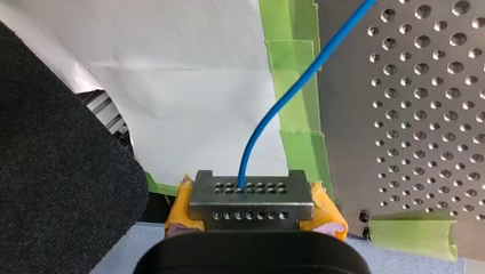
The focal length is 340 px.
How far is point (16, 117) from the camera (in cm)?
41.1
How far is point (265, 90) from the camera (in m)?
0.308
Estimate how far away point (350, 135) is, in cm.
30.2
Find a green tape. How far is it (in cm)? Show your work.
Location: (418, 236)
Opposite edges: (372, 240), (450, 240)
Size in the image = 450 - 372 = 78 px
Real size: about 7.5 cm
Distance = focal length * real size / size in the image = 340 * 7.5 / 78 = 32.7 cm
